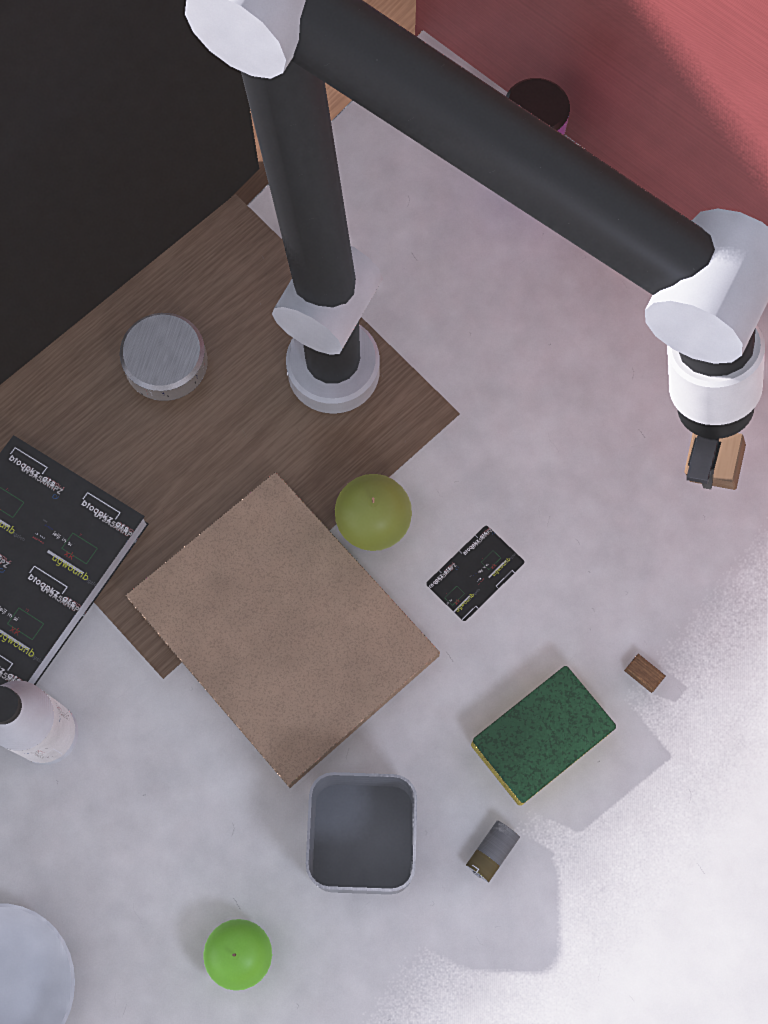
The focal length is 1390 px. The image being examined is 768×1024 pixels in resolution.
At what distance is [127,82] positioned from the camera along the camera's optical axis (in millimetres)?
1793

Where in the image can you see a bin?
(361, 833)

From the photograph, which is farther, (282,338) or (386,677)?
(282,338)

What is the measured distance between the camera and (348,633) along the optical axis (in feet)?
4.333

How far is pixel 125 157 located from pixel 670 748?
111.9 centimetres

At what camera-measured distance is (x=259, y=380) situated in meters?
1.421

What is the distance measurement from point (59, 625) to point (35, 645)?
0.094 feet

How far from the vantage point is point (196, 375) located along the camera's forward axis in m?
1.393

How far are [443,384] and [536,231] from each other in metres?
0.201

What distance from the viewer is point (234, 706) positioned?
130.0cm

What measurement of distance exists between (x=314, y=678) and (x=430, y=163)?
575 millimetres

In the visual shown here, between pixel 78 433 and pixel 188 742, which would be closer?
pixel 188 742

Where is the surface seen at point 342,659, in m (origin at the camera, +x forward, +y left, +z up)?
(1.313, 0.039, -0.139)

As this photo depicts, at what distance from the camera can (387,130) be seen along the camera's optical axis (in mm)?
1509

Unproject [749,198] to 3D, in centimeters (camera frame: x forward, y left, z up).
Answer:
(136.4, -35.8, 30.7)

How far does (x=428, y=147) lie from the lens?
90.4 cm

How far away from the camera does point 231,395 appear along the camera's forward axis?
1416mm

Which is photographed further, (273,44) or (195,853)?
(195,853)

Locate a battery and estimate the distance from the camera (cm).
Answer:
(492, 851), 126.2 cm
